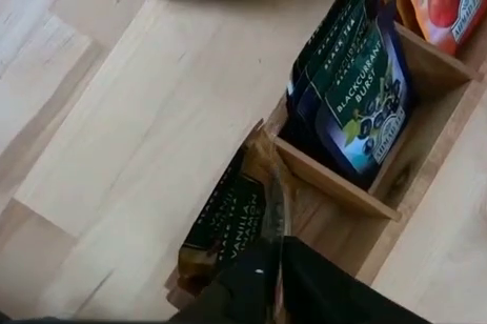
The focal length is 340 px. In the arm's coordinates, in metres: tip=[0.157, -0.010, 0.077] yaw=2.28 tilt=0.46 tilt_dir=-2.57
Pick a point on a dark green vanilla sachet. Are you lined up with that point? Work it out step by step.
Dark green vanilla sachet: at (227, 223)
Where the gripper would land: (238, 241)
Offset right in the image ≈ -0.010 m
Offset up in the image ≈ 0.010 m
Image right, in the arm's axes = (cos(yaw), sin(yaw)) = (cos(2.28), sin(2.28)) = (-0.651, 0.759)
Image up, in the arm's axes = (-sin(yaw), cos(yaw)) = (-0.759, -0.651)
Move = offset right × image right + offset up × image up = -0.010 × (-0.651, 0.759) + 0.010 × (-0.759, -0.651) = (-0.001, -0.014) m
Target = tip + move = (0.157, -0.010) + (-0.001, -0.014) = (0.156, -0.024) m
Distance to move = √((-0.001)² + (-0.014)²) = 0.014 m
Lined up (within 0.02 m)? 0.014 < 0.02, so yes
